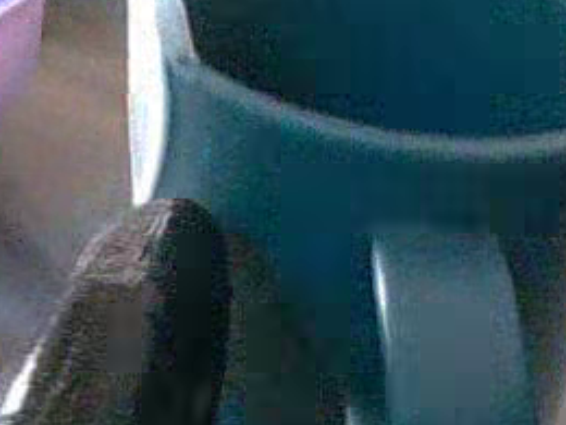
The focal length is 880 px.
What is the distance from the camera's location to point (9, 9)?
0.599 ft

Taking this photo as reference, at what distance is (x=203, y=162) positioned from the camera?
4.00 inches

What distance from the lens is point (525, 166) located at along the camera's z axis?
0.089 m

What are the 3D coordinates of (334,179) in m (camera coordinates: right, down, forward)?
(0.005, -0.003, 0.090)

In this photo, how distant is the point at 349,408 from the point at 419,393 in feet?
0.094

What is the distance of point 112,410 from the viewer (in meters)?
0.065

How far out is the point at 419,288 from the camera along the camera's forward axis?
0.275 feet

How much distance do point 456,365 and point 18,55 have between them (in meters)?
0.146

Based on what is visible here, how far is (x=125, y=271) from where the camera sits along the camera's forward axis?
83 millimetres

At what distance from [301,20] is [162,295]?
0.291 feet

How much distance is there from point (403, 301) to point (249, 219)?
24 millimetres

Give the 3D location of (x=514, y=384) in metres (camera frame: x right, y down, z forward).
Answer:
(0.021, 0.015, 0.078)

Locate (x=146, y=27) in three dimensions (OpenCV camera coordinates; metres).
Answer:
(-0.017, -0.023, 0.110)

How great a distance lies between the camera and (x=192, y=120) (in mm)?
100

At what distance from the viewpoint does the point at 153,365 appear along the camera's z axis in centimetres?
7.2

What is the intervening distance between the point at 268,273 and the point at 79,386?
0.129ft

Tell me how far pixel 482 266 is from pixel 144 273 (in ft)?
0.107

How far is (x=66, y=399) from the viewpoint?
65 mm
